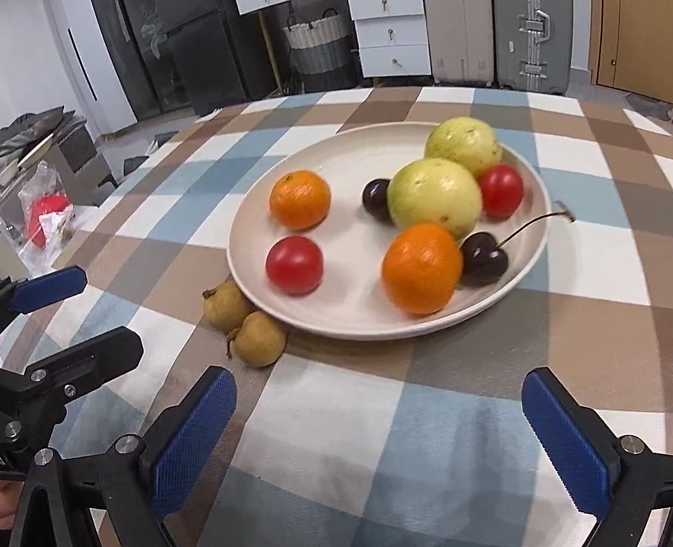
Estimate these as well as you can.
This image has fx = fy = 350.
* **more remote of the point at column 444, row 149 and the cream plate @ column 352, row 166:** the cream plate @ column 352, row 166
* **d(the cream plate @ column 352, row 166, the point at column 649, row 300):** 26.1 centimeters
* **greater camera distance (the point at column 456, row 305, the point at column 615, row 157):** the point at column 615, row 157
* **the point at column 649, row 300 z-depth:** 15.0 centimeters
